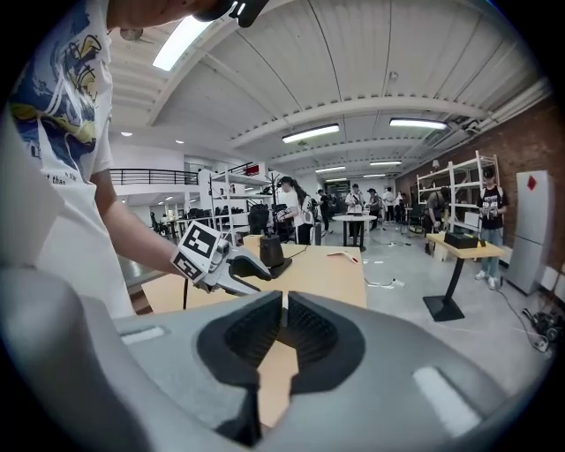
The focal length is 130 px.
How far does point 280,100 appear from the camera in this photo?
5.736ft

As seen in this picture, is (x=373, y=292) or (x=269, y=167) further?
(x=269, y=167)

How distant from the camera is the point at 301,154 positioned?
13.362ft

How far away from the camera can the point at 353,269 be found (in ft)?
1.997

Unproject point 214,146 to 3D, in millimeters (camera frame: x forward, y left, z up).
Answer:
(2817, 1716, 1930)

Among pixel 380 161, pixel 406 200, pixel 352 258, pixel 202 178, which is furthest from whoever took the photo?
pixel 202 178

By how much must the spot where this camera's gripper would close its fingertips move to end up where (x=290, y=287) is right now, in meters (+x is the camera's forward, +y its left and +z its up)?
(0.427, -0.035, -0.212)

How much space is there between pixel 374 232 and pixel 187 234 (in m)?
5.115

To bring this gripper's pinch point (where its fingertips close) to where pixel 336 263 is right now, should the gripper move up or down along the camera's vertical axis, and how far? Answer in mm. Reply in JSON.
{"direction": "down", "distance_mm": 165}

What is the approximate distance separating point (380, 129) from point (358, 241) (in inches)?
117.19

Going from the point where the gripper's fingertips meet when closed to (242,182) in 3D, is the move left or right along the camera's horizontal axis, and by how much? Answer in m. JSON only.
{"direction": "left", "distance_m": 1.032}

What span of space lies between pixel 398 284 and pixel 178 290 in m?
2.248

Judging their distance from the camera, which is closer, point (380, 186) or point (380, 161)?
point (380, 161)

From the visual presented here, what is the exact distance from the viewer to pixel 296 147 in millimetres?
3764

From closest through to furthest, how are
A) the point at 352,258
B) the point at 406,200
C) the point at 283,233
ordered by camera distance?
the point at 352,258, the point at 283,233, the point at 406,200

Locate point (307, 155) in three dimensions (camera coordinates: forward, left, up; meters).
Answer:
(4.032, -0.791, 2.252)

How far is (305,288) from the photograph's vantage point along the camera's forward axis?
0.516 meters

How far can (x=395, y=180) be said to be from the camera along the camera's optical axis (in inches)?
193.87

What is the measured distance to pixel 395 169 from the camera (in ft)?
14.643

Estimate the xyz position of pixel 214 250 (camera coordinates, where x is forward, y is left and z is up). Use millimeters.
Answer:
(231, 127, -48)

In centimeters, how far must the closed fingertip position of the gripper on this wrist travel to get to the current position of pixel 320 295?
44.0

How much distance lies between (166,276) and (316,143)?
4.274m

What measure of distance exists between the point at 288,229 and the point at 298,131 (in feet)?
7.857

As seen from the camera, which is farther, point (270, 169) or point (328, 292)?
point (270, 169)

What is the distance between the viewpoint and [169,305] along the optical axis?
0.380 meters

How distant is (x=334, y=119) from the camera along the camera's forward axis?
2279mm

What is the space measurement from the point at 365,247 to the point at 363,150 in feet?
10.726
